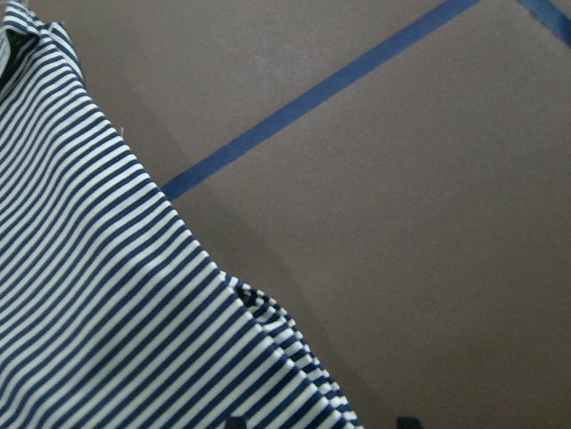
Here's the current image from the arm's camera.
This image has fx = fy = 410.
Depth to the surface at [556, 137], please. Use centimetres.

18.0

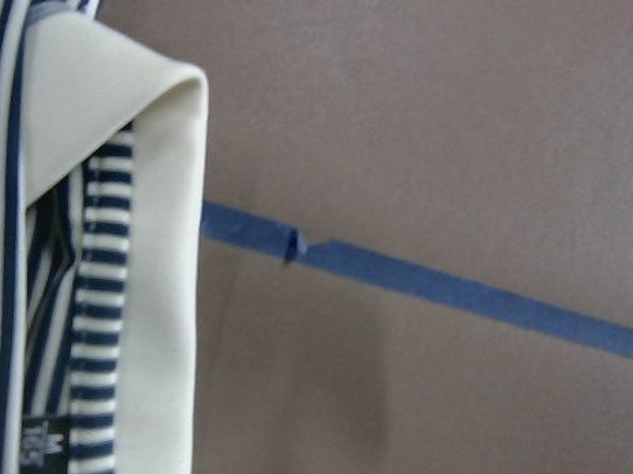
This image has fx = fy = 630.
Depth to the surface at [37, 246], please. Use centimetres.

15.4

